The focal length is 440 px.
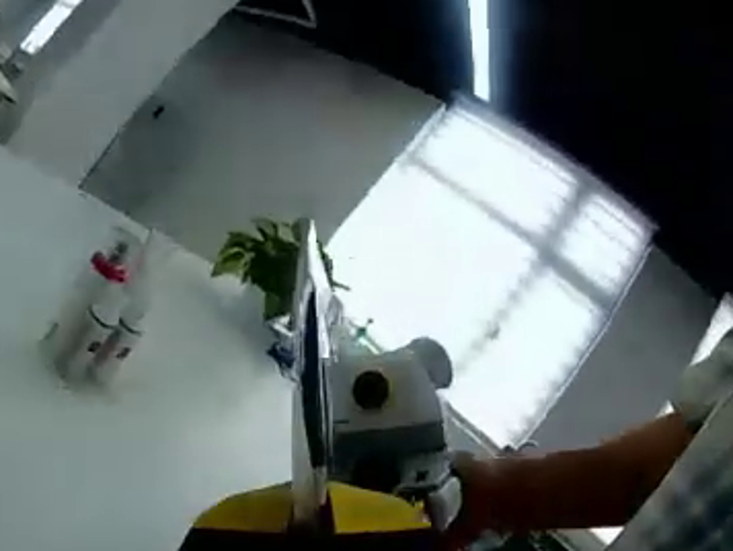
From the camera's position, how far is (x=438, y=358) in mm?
274

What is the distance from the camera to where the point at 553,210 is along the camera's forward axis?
8.799ft

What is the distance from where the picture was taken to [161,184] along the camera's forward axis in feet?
10.20

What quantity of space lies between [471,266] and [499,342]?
0.50 meters

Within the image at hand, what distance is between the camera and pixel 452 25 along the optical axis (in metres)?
2.57

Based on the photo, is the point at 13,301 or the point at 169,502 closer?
the point at 169,502

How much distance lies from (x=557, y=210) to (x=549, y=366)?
100.8 centimetres

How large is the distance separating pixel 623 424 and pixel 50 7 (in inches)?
291.91

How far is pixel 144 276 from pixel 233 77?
11.265 ft

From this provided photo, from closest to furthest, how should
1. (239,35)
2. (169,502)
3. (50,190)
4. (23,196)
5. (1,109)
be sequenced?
(169,502)
(23,196)
(50,190)
(1,109)
(239,35)

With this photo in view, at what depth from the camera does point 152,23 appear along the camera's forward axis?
226.1 centimetres

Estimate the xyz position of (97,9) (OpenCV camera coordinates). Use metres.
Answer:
(-1.682, -1.790, 2.047)

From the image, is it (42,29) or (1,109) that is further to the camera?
(42,29)

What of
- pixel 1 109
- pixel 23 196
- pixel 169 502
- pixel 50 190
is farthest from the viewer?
pixel 1 109

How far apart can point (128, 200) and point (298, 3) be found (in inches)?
85.92

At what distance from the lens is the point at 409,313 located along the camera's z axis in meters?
2.65

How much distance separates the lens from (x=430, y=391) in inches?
9.80

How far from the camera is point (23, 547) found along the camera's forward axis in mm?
171

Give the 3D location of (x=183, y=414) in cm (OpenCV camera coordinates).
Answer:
(-24.1, 18.7, 52.4)

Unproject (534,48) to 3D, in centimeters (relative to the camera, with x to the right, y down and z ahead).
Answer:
(108.2, -138.1, 227.9)

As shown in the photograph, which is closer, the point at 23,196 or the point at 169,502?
the point at 169,502

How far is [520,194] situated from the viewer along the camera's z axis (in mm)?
2743

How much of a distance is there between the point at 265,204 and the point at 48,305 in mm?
2555
